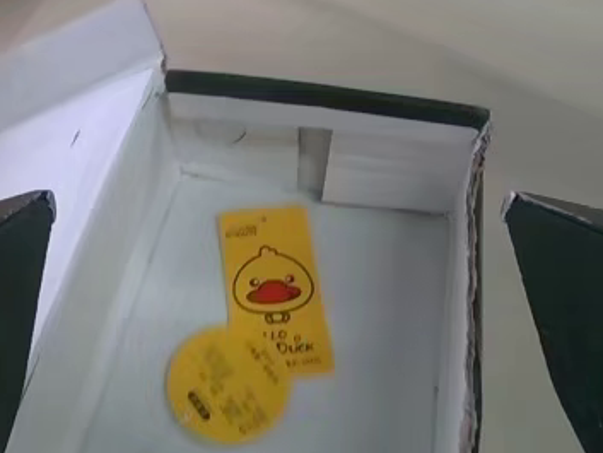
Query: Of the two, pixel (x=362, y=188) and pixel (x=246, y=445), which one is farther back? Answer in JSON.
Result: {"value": "pixel (x=362, y=188)"}
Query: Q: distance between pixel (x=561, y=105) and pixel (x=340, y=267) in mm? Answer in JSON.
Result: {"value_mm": 137}
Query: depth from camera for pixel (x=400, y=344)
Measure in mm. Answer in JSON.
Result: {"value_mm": 255}
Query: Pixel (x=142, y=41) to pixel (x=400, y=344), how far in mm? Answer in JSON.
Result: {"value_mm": 150}
